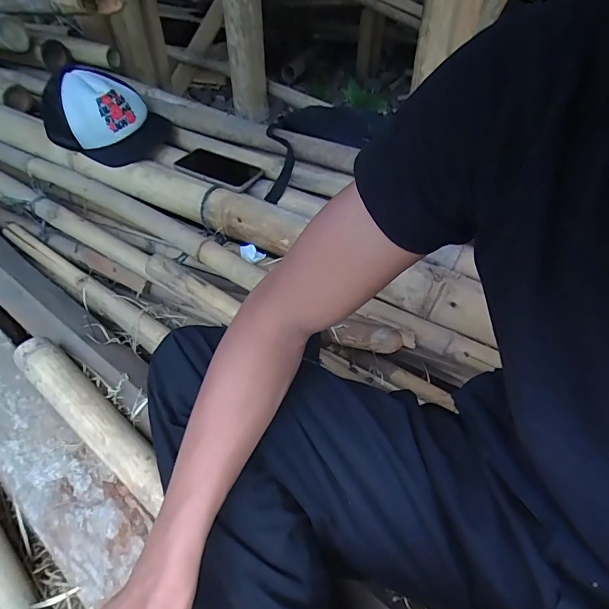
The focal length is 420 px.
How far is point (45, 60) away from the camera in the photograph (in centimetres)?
107.5

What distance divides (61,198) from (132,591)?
2.757 ft

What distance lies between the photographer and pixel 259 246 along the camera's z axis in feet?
2.441

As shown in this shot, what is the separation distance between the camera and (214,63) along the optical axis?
138.7 cm

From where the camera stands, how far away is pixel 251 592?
0.361 meters

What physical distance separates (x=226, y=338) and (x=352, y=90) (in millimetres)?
1311

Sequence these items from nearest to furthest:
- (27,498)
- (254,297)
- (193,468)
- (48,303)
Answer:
(193,468), (254,297), (27,498), (48,303)

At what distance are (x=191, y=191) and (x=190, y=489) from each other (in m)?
0.577

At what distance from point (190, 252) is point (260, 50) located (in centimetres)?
52.1

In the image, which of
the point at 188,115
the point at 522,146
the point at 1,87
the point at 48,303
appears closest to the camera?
the point at 522,146

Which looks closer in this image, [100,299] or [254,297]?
[254,297]

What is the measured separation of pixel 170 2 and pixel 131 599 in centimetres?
201.2

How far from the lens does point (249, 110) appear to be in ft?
3.352

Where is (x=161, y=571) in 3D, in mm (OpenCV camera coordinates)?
(-104, 196, 304)

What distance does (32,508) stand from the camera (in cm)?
52.5

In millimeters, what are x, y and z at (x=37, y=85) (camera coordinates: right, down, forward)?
(-691, -567, 1076)

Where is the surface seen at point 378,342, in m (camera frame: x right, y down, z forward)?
(0.114, 0.059, 0.637)

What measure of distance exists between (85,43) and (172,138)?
0.452 metres

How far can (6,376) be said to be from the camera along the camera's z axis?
1.969 feet

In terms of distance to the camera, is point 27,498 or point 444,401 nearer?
point 27,498

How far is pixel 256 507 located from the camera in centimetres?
37.9

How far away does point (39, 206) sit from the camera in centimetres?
79.9

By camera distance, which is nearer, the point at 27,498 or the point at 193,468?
the point at 193,468
